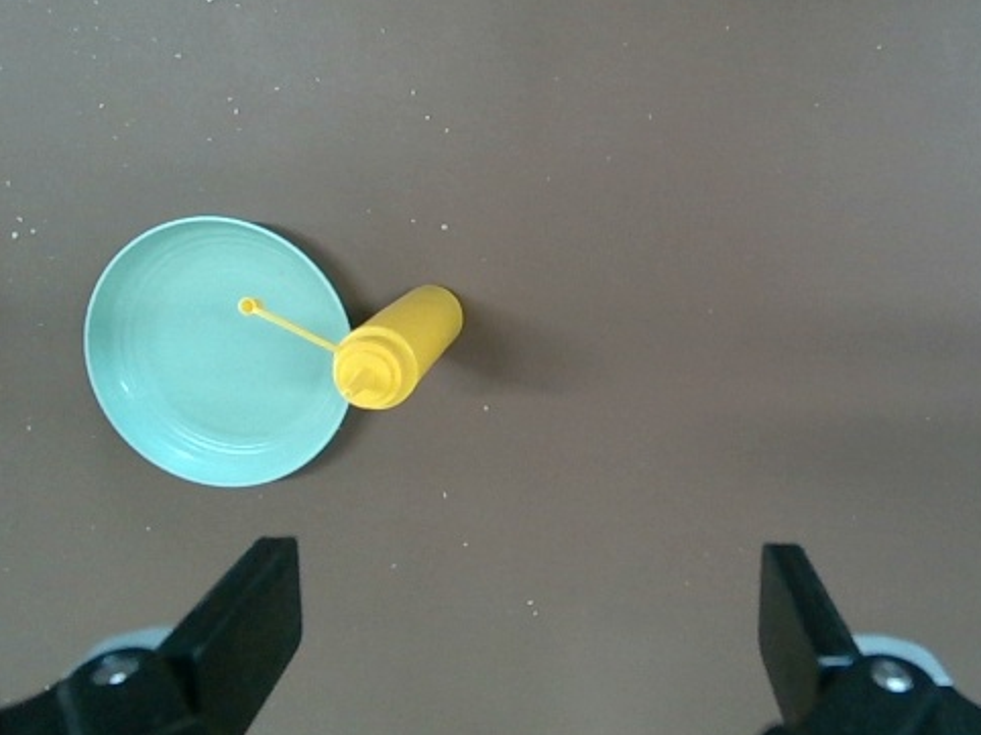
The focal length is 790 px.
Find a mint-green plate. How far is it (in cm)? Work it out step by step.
Pixel: (218, 379)
Edges: (216, 216), (216, 485)
Size in pixels = 485 - 216 = 269 px
True size ≈ 19.8 cm
Distance from the camera = focal length · true size / size in pixels = 790 · 19.8 / 269 = 58.1 cm
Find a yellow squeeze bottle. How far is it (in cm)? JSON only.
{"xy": [399, 347], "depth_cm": 43.6}
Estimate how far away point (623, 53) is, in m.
0.538
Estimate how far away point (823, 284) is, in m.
0.555
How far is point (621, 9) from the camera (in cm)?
53.4
